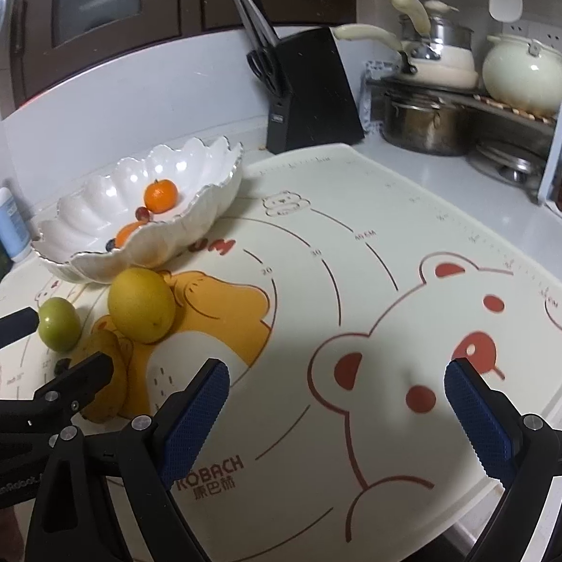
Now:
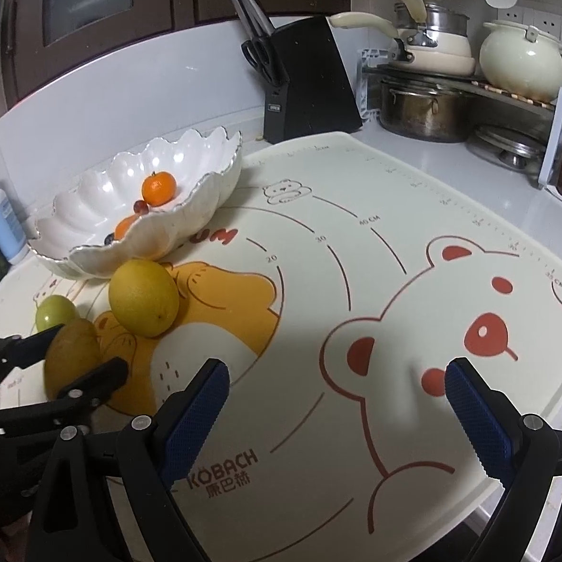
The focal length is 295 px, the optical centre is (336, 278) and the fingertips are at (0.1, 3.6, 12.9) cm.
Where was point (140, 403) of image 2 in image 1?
[136, 407]
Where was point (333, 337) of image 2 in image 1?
[322, 351]
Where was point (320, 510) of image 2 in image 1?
[299, 517]
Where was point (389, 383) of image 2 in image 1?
[374, 398]
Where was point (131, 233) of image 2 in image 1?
[131, 242]
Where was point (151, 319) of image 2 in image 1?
[147, 326]
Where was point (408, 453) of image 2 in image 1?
[389, 466]
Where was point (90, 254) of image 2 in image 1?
[91, 260]
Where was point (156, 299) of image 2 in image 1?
[153, 306]
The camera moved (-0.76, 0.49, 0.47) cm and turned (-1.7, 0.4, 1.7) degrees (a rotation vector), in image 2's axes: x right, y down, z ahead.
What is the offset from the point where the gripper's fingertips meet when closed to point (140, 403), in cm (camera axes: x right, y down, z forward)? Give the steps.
In image 1: (136, 407)
Lens distortion: too large to triangulate
Depth by eye ≈ 14.9 cm
Right of the camera ≈ -12.8 cm
Down from the camera ≈ 8.2 cm
Offset = (right, down, depth) − fingertips = (-12.8, 8.2, 14.9) − (0.1, 3.6, 12.9) = (-12.9, 4.6, 2.0) cm
If I closed now, would that point be between the fingertips? no
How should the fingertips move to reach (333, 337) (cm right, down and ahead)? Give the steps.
In image 1: (322, 351)
Lens distortion: small
Corrected for the turn = (322, 351) rotated by (1.7, -0.4, -1.7) degrees = (322, 342)
Parallax in x = 322 − 333 = -11 px
Pixels from centre = 322 − 336 = -14 px
Depth = (focal length × move right − pixels from centre × move ahead) / parallax = (295 × (-0.76) − (-14) × 0.47) / (-11) = (-224.2 − (-6.58)) / (-11) = -217.62 / (-11) = 19.8 cm
Right of the camera = (x − centre x) × depth / focal length = (333 − 336) × 19.8 / 295 = -0.2 cm
Down from the camera = (y − centre y) × depth / focal length = (337 − 278) × 19.8 / 295 = 4.0 cm
Offset = (right, down, depth) − fingertips = (-0.2, 4.0, 19.8) − (0.1, 3.6, 12.9) = (-0.3, 0.4, 6.9) cm
If I closed now, would that point be between the fingertips? no
